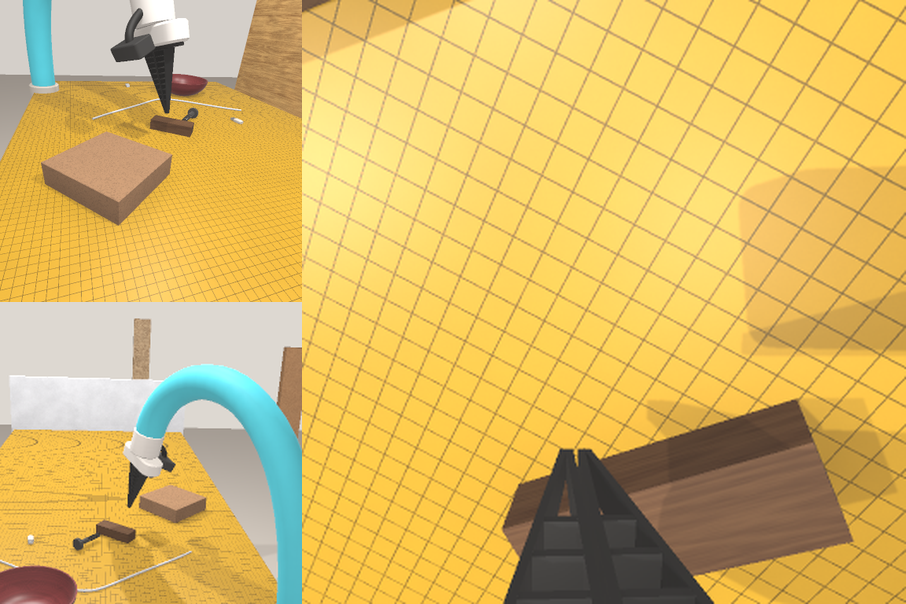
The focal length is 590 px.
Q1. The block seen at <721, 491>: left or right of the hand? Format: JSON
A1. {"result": "right"}

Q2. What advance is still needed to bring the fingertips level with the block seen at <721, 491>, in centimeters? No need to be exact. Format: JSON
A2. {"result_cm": 3}

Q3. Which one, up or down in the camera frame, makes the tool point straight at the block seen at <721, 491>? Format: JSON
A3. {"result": "down"}

